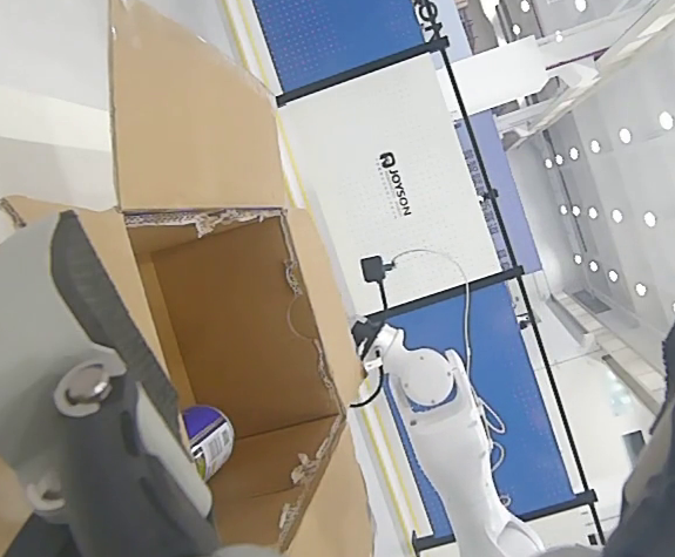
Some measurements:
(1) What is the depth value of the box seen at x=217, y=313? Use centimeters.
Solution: It's 62.3 centimeters away.
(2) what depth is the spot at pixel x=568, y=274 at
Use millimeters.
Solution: Its depth is about 6987 millimeters.
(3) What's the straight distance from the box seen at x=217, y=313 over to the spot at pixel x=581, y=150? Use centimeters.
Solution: Somewhere around 705.1 centimeters.
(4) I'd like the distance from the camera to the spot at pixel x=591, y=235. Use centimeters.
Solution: Estimated at 685.4 centimeters.
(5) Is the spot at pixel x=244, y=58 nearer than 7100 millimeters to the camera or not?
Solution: Yes.
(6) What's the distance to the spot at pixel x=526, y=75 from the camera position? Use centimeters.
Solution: Somewhere near 519.1 centimeters.
